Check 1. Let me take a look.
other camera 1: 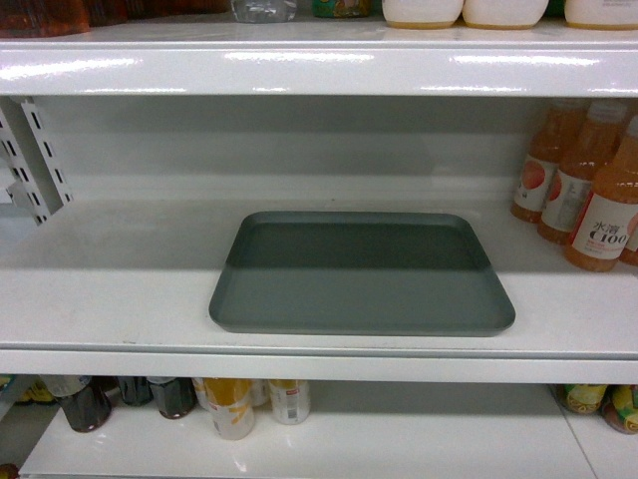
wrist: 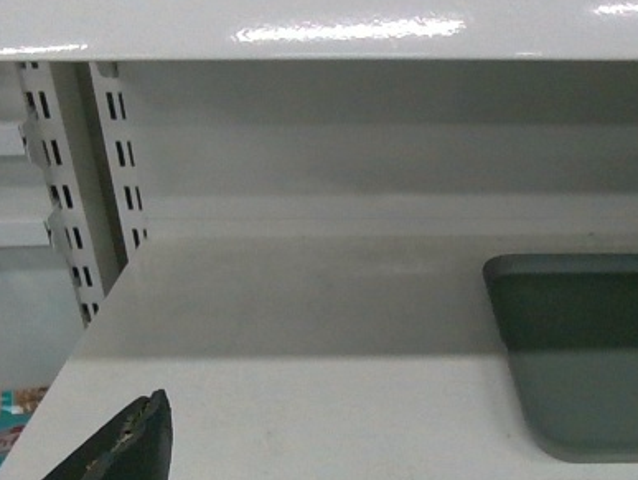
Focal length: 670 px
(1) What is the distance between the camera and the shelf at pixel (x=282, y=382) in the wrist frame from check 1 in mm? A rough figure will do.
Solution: 496 millimetres
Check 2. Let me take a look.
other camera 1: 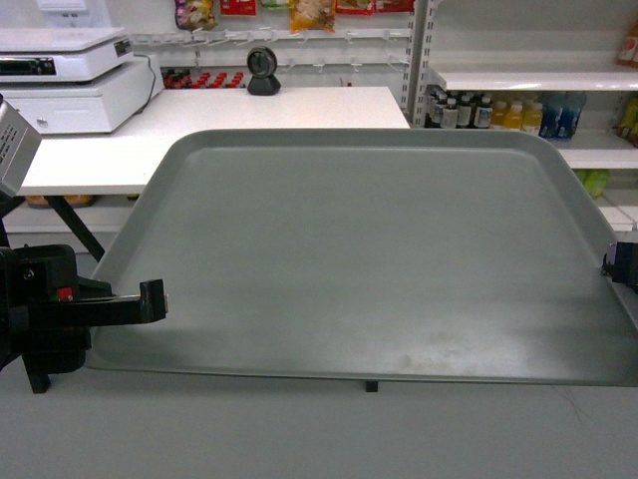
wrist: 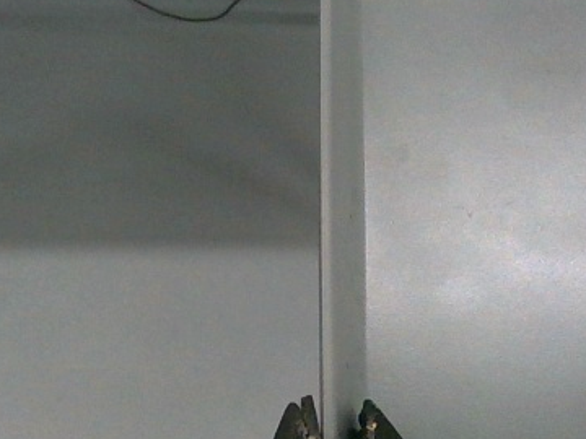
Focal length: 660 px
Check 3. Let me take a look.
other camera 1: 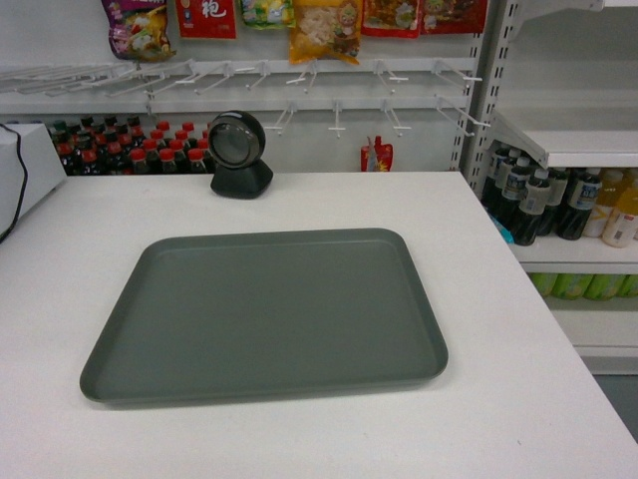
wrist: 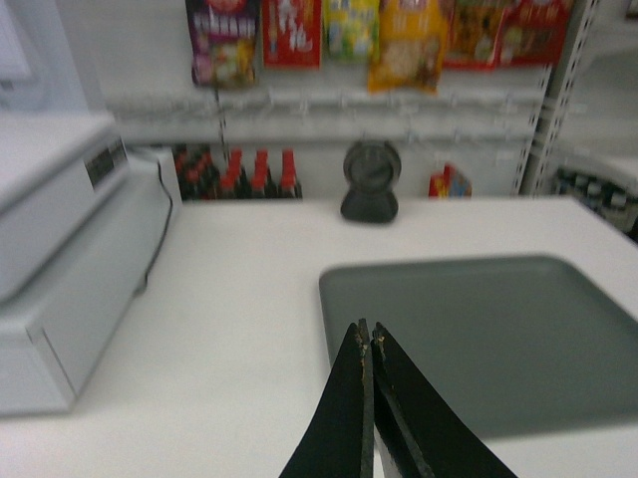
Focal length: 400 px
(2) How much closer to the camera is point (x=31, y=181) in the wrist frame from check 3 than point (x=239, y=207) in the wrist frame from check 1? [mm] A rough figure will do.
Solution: 359 millimetres
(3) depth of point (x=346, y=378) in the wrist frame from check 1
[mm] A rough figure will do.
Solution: 495 millimetres
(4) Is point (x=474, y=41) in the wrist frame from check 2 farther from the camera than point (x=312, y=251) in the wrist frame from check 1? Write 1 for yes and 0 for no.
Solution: 0
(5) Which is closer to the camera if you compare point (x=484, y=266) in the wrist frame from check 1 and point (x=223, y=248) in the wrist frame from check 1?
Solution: point (x=484, y=266) in the wrist frame from check 1
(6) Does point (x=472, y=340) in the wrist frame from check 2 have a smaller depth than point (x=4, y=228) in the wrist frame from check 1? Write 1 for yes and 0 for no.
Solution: 1
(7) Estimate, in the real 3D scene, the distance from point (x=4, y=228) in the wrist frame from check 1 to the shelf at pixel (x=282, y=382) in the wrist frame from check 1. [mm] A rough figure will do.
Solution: 366 millimetres
